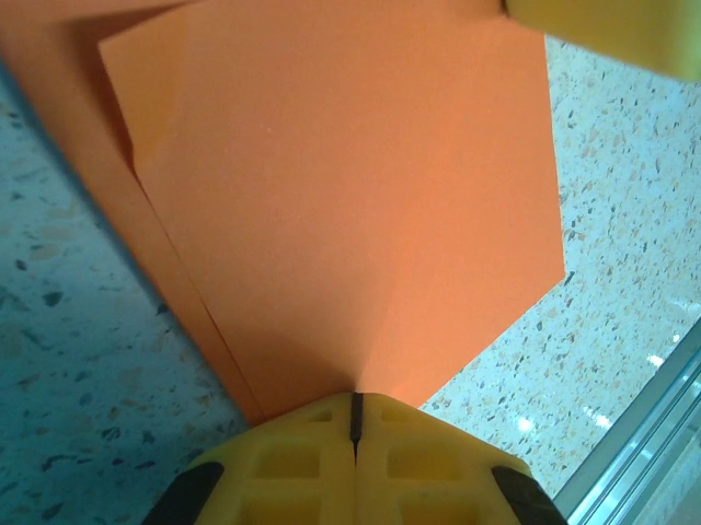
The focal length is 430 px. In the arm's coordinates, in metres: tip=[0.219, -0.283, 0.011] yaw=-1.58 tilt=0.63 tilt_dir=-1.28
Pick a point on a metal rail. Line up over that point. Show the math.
Metal rail: pixel (657, 427)
Spot straight below the gripper: (353, 415)
Offset right in the picture ~ 0.197 m
Offset up in the picture ~ -0.091 m
Picture right, in the arm's axes = (cos(yaw), sin(yaw)) = (cos(-1.58), sin(-1.58)) = (-0.009, -1.000)
Picture up, in the arm's axes = (-sin(yaw), cos(yaw)) = (1.000, -0.009)
Move = offset right * picture right + offset up * picture up = 0.197 * (-0.009, -1.000) + (-0.091) * (1.000, -0.009) = (-0.093, -0.196) m
Target = tip + move = (0.219, -0.283) + (-0.093, -0.196) = (0.126, -0.479) m
Distance to move = sqrt((-0.093)**2 + (-0.196)**2) = 0.217 m
Lined up to begin with (within 0.02 m)? 0.217 >= 0.02, so no
